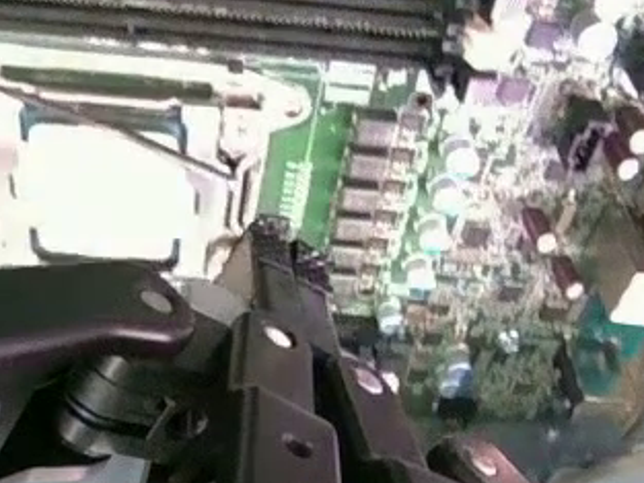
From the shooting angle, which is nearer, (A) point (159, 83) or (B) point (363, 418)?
(B) point (363, 418)

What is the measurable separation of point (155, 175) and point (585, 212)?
119 millimetres

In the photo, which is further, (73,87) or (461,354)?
(461,354)

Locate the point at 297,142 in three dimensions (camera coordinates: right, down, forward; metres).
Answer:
(-0.007, -0.026, 0.220)

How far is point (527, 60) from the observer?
0.687 ft

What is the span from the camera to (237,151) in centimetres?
21.5

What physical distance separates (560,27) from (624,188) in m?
0.053

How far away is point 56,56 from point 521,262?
5.64 inches

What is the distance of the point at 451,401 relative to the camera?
0.291 m

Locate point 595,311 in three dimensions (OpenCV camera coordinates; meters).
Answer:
(0.083, 0.022, 0.263)

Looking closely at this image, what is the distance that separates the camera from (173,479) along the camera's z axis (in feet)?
0.314

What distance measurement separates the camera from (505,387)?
0.947ft

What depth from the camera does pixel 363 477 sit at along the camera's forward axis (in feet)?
0.330

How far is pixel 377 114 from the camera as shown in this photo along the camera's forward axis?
21.3cm

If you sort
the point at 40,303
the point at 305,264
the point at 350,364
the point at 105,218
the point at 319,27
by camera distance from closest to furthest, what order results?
the point at 40,303 < the point at 350,364 < the point at 305,264 < the point at 319,27 < the point at 105,218

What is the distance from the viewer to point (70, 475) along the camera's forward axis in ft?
0.331

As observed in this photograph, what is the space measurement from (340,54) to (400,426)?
110mm

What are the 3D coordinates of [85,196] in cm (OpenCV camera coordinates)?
(-6.4, -1.2, 21.7)

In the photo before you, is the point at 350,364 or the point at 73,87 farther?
the point at 73,87

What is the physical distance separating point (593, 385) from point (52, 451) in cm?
19.8

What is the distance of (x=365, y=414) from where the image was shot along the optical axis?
11.4 centimetres

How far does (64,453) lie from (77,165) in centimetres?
12.4

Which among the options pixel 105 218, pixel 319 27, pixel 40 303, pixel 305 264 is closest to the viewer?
pixel 40 303
